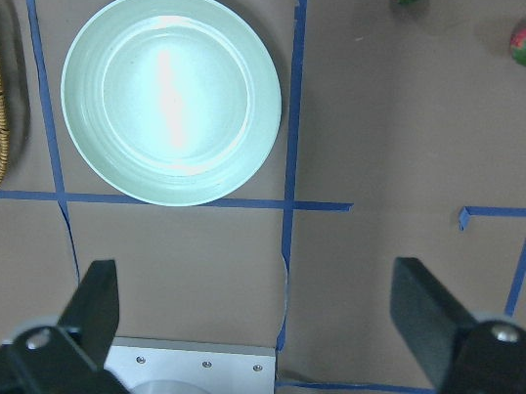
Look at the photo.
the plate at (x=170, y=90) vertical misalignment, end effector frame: Up 4.5 cm
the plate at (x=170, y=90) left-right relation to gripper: Left
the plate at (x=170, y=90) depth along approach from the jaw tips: 27.1 cm
